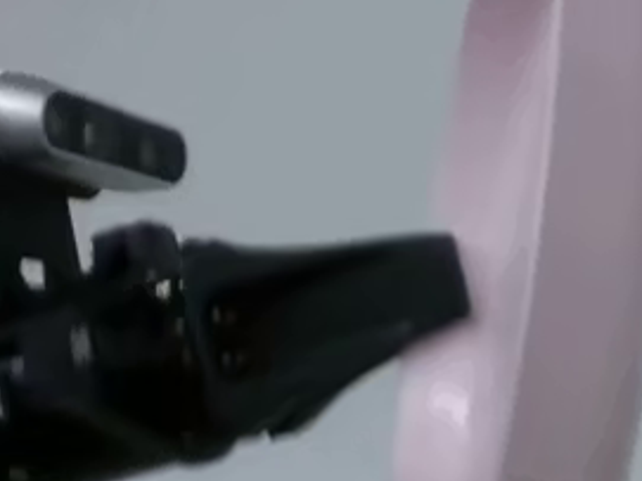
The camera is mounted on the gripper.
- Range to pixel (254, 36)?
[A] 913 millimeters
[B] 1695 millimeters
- [A]
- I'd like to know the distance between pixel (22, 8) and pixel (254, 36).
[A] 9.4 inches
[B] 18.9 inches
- [A]
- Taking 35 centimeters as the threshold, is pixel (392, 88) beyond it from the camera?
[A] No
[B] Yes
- [B]
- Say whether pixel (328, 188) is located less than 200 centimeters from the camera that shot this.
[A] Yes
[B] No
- [A]
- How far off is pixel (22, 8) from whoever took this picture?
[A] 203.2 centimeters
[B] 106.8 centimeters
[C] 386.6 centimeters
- [B]
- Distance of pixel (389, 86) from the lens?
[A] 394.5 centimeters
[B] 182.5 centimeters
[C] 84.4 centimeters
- [C]
